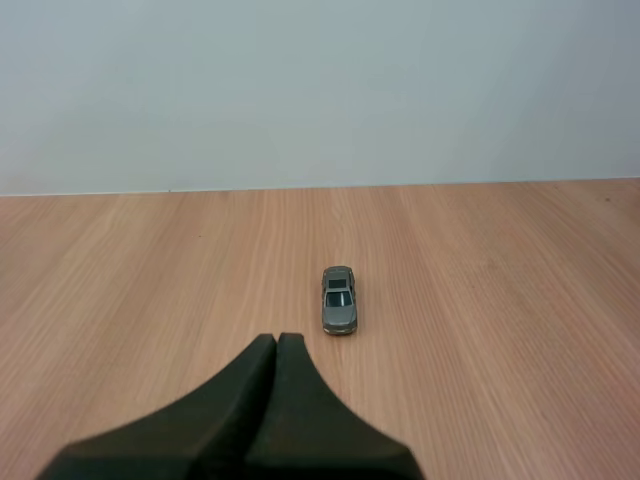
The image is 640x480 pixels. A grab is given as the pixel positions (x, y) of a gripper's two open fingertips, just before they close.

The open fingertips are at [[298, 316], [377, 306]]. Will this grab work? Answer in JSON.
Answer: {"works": true}

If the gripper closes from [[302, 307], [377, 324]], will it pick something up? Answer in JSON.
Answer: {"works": true}

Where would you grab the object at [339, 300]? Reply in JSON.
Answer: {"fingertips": [[309, 305], [368, 304]]}

